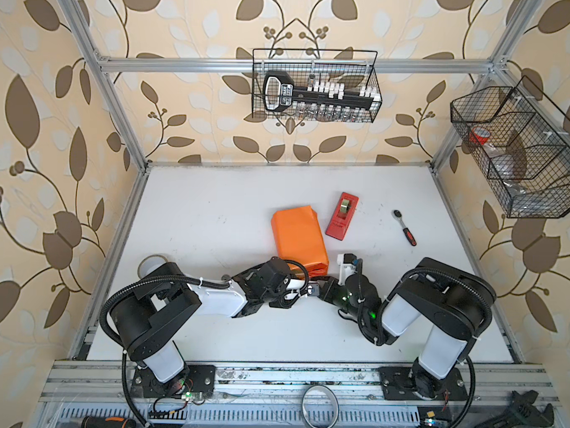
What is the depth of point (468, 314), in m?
0.471
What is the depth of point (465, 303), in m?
0.483
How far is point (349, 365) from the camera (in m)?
0.785
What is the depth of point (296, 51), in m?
0.915
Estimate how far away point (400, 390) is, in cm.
73.7
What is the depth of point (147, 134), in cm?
115.6
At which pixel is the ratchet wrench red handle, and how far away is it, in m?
(397, 213), 1.060 m
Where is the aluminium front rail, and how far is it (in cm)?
(81, 394), 74.0 cm
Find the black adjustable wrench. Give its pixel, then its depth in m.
(523, 411), 0.707 m
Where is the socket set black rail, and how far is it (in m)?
(322, 100), 0.855 m
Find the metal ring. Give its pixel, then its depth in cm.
(319, 404), 72.9 cm
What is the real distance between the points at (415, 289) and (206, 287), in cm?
35.9
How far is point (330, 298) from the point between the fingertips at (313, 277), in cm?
10.4
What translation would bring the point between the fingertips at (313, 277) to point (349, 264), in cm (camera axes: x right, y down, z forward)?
8.6, -5.7, -8.1
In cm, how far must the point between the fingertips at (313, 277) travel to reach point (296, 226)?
16.4
